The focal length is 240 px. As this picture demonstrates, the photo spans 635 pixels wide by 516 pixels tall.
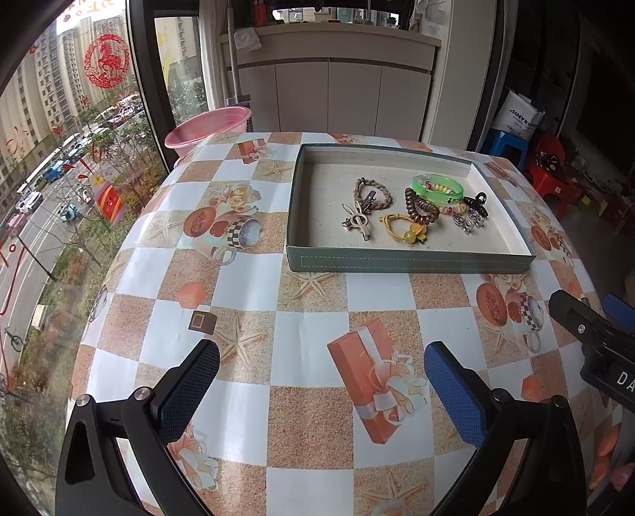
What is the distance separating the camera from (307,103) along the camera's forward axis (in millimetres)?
1151

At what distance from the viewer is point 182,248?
242 mm

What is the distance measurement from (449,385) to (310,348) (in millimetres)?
131

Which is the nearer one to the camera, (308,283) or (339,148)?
(308,283)

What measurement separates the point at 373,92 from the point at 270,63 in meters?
0.588

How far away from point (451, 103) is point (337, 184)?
1.220 metres

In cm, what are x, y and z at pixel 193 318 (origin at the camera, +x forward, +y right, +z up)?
(19.7, -11.5, -4.3)

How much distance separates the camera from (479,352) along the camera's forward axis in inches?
7.15

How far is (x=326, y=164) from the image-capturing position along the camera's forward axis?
350mm

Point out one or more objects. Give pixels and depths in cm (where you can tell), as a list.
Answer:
- yellow hair tie (405, 230)
- green bangle (437, 187)
- shallow grey-green tray (409, 262): 21.8 cm
- silver clip (359, 220): 26.3 cm
- pink basin (208, 127): 94.1 cm
- brown spiral hair tie (421, 206)

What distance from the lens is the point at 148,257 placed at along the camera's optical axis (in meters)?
0.231

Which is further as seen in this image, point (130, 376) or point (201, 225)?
point (201, 225)

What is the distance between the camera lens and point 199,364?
82mm

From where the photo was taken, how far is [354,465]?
0.134 m

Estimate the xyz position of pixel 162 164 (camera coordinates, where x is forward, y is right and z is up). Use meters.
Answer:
(0.926, -0.763, 0.519)

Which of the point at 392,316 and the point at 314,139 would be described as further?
the point at 314,139

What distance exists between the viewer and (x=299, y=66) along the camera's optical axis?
96.0 centimetres

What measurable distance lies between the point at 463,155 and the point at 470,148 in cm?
109.6
